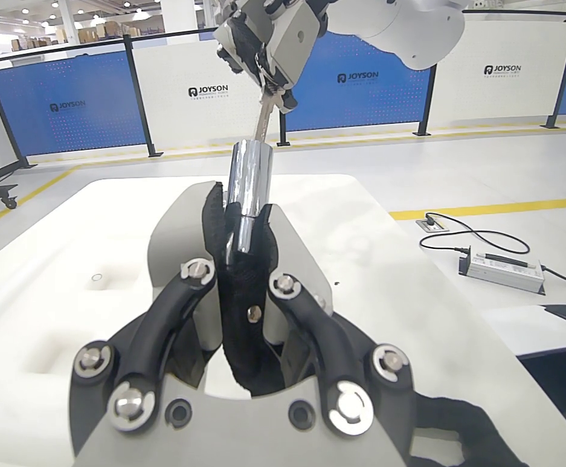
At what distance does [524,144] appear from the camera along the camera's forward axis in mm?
2827

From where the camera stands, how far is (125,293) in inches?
10.28

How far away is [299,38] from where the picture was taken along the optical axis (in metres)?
0.149

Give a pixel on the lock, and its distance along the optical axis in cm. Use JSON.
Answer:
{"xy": [250, 177], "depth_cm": 13.0}

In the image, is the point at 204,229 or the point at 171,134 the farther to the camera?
the point at 171,134

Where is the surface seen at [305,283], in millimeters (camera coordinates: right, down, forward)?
(7, 16, 95)

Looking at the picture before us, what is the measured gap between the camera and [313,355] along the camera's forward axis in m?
0.077

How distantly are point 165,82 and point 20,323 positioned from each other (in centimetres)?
304.2

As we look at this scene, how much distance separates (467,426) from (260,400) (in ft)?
0.668

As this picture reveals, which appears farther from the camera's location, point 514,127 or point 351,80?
point 514,127

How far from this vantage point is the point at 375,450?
58 millimetres

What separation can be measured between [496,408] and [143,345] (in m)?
0.262

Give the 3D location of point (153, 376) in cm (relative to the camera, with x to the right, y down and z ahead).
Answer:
(-2.9, 3.2, 6.4)

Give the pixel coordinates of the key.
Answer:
(264, 119)

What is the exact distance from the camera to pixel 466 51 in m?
2.947

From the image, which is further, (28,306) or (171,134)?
(171,134)

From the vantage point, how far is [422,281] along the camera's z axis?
1.145ft

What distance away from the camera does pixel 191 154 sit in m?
2.928
